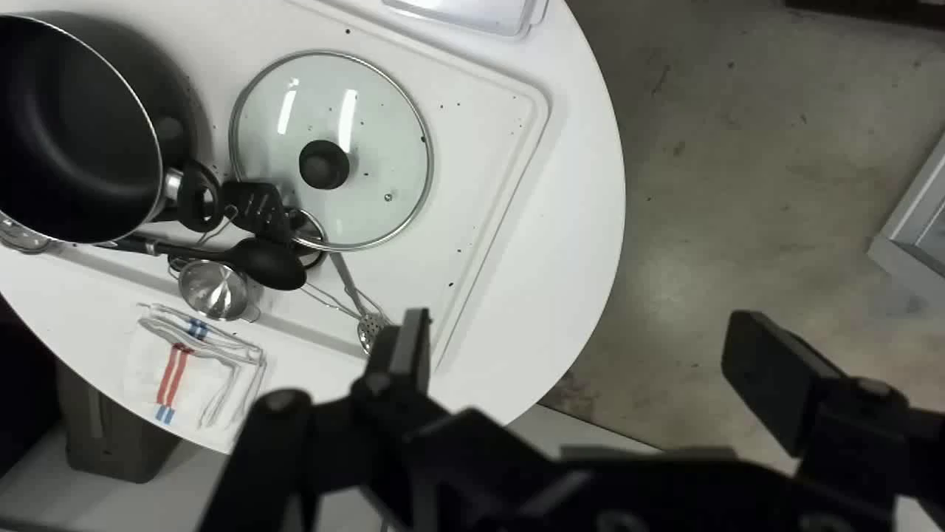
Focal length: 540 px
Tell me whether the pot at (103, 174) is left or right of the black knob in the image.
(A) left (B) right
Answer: A
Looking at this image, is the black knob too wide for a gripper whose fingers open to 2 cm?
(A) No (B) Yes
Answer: B
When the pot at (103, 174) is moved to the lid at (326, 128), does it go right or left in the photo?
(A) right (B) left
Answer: A
